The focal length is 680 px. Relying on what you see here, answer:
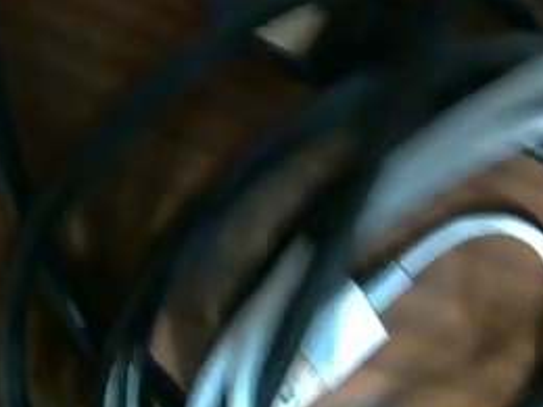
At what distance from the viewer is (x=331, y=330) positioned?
0.105 m

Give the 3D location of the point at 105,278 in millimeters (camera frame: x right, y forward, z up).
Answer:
(-23, 90, -10)

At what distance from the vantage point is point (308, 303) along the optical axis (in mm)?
94

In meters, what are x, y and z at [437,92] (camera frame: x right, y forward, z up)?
(0.022, 0.094, 0.014)

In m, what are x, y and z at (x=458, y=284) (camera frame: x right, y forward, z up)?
(0.033, 0.123, -0.015)

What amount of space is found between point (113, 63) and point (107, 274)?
28mm

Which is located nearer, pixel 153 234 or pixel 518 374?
pixel 153 234

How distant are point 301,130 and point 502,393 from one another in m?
0.083

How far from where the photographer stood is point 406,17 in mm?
93

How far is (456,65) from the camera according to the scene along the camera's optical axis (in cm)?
9.5

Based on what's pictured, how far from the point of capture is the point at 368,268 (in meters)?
0.111

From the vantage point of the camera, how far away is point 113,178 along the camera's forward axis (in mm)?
86

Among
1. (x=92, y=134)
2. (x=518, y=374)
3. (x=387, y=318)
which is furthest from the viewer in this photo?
(x=518, y=374)

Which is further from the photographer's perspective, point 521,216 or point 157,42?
point 521,216

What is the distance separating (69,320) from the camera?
0.088 metres

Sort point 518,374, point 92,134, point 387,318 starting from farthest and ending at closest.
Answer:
point 518,374 > point 387,318 > point 92,134

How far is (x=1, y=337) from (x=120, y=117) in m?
0.033

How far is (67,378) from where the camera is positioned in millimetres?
94

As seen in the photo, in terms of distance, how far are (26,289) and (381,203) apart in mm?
48

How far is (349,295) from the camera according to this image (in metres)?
0.105

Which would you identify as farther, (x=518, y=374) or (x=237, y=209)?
(x=518, y=374)
